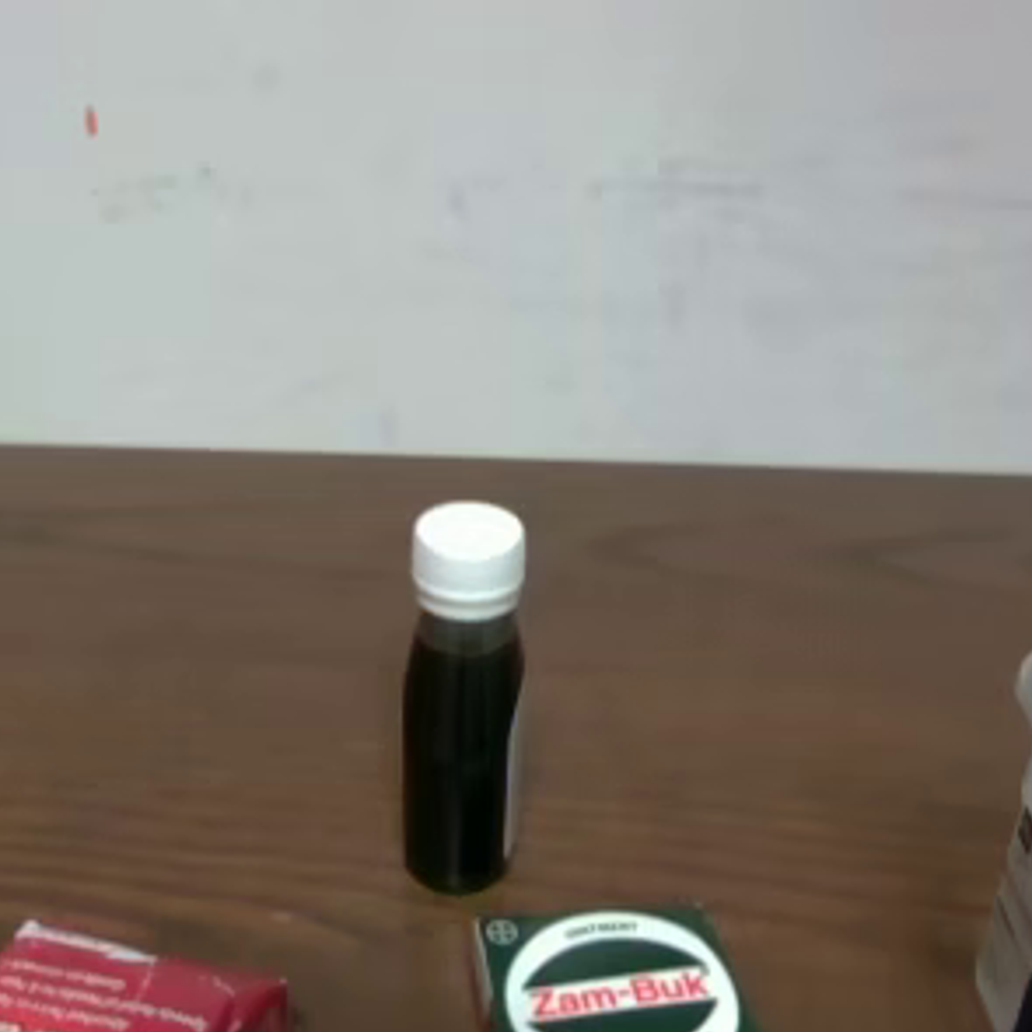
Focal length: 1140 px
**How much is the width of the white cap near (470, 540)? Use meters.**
0.028 m

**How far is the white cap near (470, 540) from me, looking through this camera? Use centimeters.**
29.1 cm

